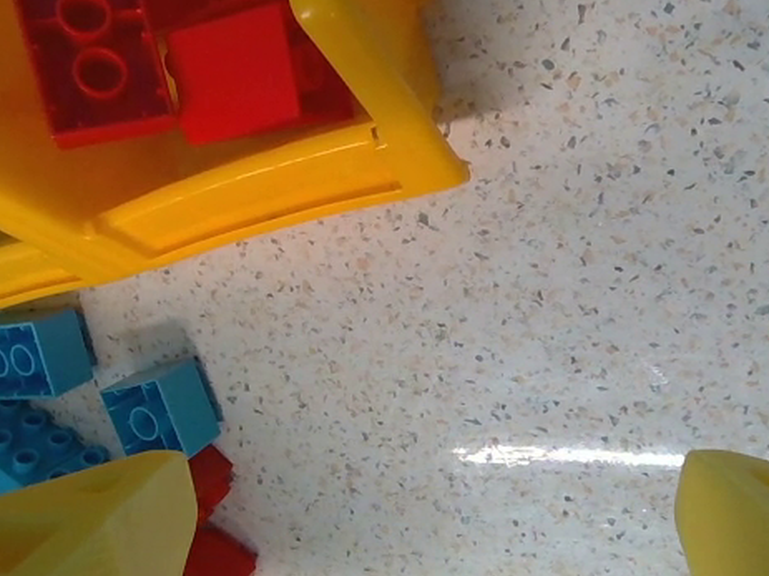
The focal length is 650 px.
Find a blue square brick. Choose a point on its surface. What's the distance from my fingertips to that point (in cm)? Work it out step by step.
Where the fingertips would meet: at (434, 482), depth ≈ 9.3 cm
Blue square brick: at (161, 409), depth ≈ 24.0 cm
Ahead = object depth − fingertip depth = 24.0 − 9.3 = 14.7 cm
Right of the fingertips ≈ -9.8 cm
Down from the fingertips ≈ 2.8 cm
Total distance = √(ahead² + right² + down²) = √(14.7² + (-9.8)² + 2.8²) = 17.9 cm
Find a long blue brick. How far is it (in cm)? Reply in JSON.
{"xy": [2, 445], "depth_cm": 26.8}
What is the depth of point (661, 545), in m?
0.198
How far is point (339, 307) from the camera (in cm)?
22.1
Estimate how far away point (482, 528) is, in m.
0.221
